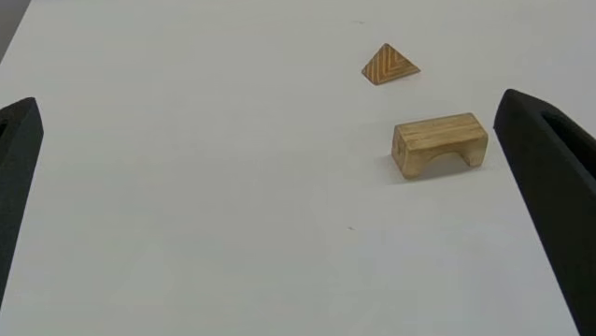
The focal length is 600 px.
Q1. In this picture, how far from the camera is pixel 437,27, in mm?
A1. approximately 612 mm

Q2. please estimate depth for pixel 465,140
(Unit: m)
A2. approximately 0.444 m

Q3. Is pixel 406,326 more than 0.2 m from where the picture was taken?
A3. yes

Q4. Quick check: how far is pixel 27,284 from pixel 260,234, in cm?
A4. approximately 15.9 cm

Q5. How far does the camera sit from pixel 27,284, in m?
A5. approximately 0.384 m

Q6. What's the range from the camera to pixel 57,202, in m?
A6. approximately 0.438 m

